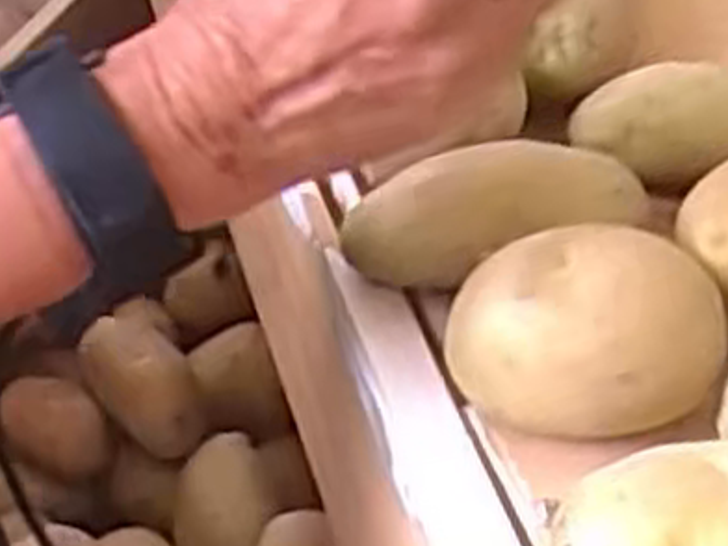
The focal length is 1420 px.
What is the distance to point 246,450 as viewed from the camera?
2.437ft

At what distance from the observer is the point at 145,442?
0.753 metres

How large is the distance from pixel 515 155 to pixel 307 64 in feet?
0.404

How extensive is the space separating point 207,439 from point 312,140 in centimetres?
39.8

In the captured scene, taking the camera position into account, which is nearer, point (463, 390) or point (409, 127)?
point (409, 127)

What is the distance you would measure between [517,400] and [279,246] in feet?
0.453

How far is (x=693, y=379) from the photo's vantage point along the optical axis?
417 millimetres

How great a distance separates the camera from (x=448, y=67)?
355mm

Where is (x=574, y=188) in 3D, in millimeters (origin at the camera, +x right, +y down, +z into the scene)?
(64, -26, 448)

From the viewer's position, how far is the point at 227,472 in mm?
731

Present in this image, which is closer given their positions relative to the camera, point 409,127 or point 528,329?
point 409,127

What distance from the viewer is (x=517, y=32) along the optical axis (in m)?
0.368

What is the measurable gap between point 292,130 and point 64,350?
1.494 feet

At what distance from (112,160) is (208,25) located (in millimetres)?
43

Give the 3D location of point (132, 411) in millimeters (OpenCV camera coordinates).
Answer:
(-123, 74, 746)

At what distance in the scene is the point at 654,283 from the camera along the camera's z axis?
0.414 m

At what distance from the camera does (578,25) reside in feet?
1.649

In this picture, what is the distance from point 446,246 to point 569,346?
58 millimetres

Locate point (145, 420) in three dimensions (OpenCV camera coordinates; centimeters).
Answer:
(-11.6, 7.8, 74.6)

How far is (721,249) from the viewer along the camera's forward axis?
435mm
